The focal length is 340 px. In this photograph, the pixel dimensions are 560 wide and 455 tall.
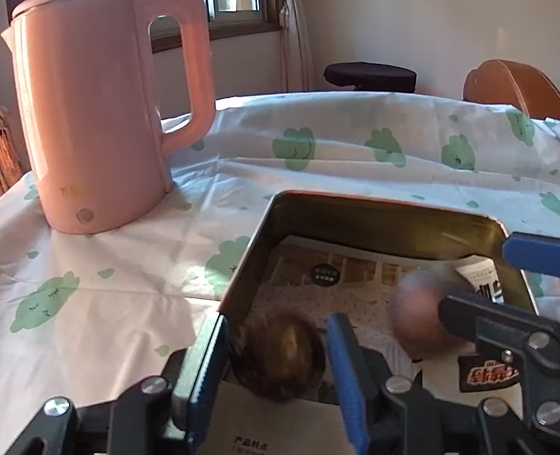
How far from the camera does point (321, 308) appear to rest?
0.19 metres

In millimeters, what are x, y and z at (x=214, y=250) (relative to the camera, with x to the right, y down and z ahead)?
(-47, 16, 237)

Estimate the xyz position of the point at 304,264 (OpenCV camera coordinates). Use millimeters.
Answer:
(16, 24, 213)

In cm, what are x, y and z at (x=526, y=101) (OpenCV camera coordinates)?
(97.6, -50.8, 97.7)

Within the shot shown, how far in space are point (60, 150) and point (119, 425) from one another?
9.74 inches

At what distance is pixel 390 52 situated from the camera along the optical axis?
6.835ft

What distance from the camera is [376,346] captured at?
164 millimetres

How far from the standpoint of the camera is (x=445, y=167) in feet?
1.02

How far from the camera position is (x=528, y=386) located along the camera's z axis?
64 mm

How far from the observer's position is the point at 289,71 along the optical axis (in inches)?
84.01

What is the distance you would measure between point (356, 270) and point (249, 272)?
0.251 feet

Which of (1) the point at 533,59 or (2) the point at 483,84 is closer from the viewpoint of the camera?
(2) the point at 483,84

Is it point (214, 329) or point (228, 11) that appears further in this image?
point (228, 11)

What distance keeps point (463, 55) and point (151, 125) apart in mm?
2432

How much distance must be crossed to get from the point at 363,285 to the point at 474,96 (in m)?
1.96

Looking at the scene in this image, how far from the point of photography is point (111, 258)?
0.762ft

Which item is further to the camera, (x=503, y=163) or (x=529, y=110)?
(x=529, y=110)

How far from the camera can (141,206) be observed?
28.2 cm

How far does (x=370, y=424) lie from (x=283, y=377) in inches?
1.60

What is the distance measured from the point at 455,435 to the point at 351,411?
0.093ft

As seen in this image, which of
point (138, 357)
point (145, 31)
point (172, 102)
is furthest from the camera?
point (172, 102)

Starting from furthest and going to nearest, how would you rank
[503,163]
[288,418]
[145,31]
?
[503,163] → [145,31] → [288,418]

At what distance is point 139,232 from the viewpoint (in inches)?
10.28
